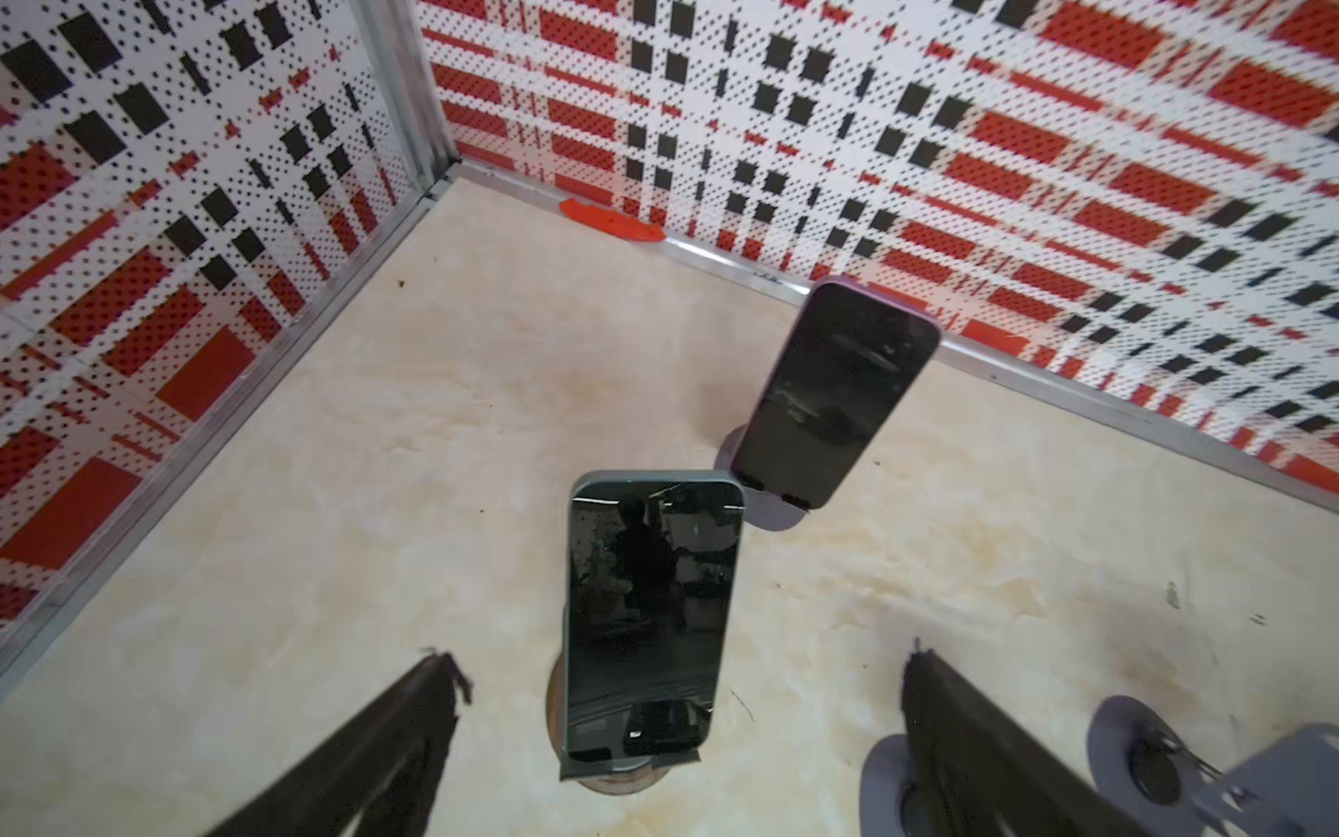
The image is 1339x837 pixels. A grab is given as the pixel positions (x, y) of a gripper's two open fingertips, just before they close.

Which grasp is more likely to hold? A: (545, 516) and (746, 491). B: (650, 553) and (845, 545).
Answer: A

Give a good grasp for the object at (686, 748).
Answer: [[548, 537], [749, 526]]

